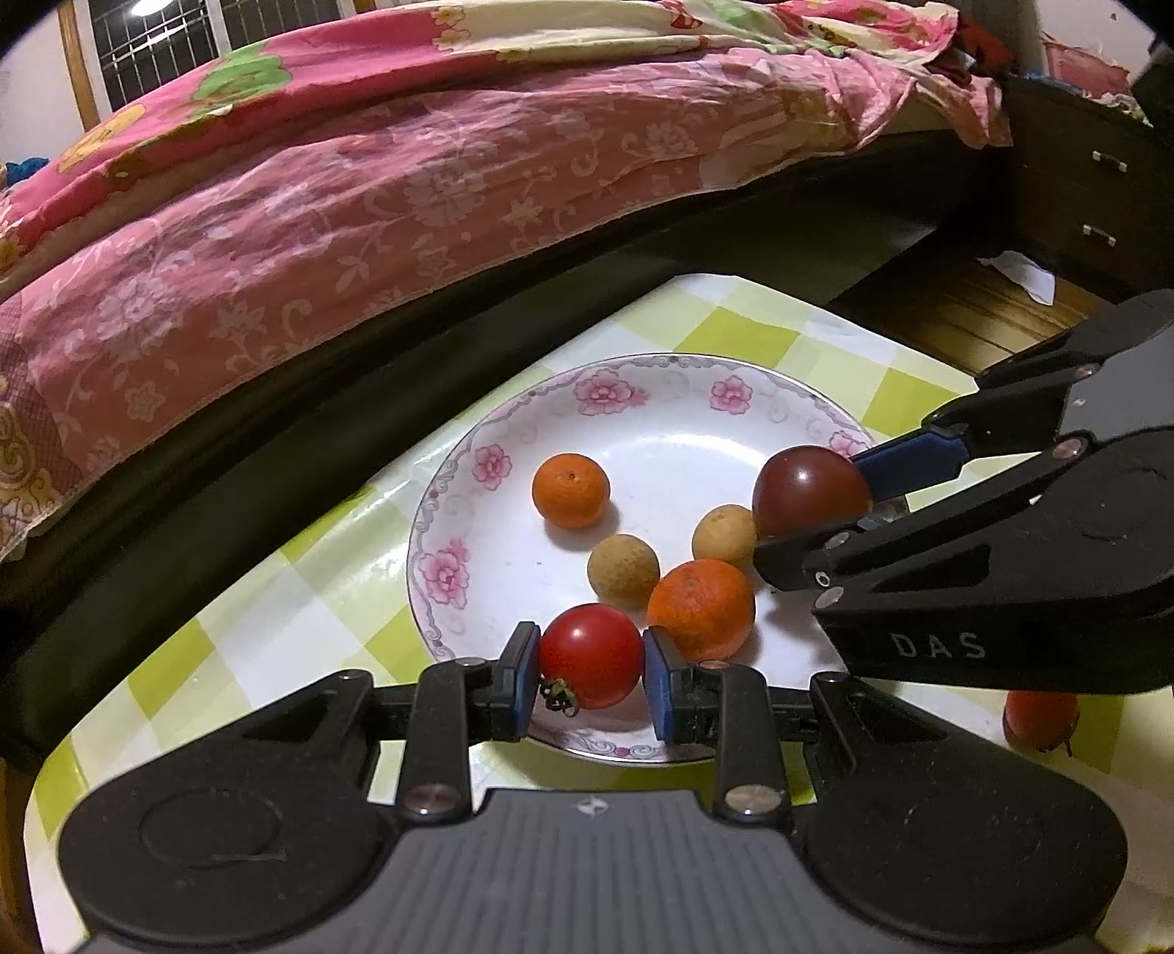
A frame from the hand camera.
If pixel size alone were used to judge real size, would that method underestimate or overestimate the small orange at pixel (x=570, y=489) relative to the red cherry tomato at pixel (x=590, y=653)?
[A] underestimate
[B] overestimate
A
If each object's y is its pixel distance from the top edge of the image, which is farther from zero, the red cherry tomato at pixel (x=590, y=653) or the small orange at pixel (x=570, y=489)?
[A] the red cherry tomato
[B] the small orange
A
